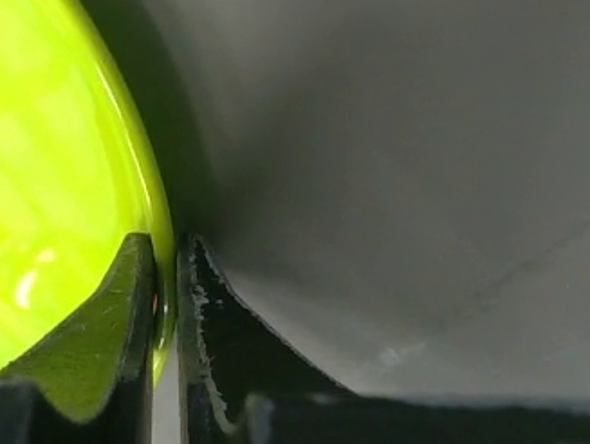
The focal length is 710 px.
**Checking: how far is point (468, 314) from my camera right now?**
~12.5 centimetres.

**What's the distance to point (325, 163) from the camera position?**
~12.4 centimetres.

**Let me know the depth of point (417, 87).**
~10.9 centimetres.

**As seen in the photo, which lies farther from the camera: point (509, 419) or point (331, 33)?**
Point (331, 33).

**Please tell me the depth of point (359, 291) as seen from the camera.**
~13.4 centimetres.

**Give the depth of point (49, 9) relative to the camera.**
~12.6 centimetres.

